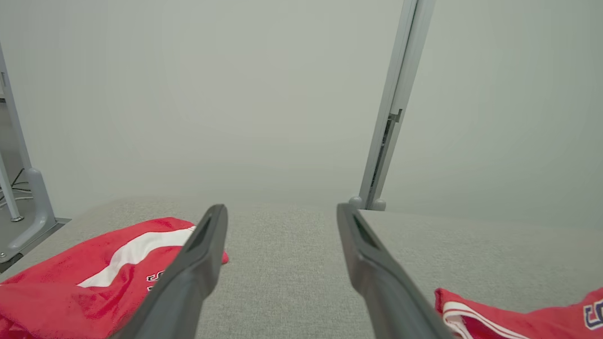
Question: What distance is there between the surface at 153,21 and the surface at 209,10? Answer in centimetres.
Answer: 13.2 centimetres or so.

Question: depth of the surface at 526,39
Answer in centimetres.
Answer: The camera is 68.3 centimetres from the surface at 526,39.

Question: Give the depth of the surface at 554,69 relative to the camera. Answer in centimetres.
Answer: It's about 71.0 centimetres away.

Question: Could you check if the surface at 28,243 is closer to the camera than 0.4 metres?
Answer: no

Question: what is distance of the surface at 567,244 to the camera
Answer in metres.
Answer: Roughly 0.449 metres from the viewpoint.

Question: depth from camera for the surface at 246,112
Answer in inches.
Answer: 28.2 inches, roughly.

